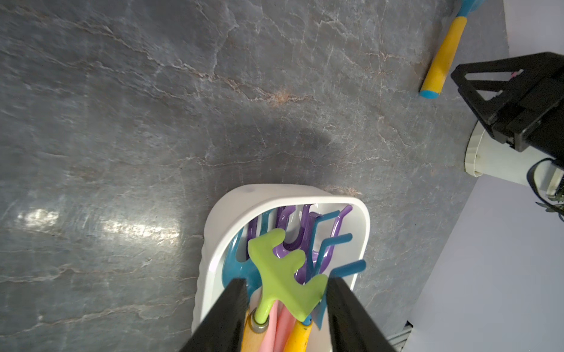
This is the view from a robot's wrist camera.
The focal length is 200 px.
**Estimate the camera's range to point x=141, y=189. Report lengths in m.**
It's about 0.151 m away.

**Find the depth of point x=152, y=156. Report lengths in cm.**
Roughly 14.9 cm.

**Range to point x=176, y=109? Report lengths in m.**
Point x=176, y=109 sits about 0.148 m away.

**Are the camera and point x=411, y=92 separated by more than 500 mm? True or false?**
False

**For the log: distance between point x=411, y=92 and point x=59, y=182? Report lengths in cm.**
That's roughly 38.3 cm.

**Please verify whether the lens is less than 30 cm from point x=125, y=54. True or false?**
True

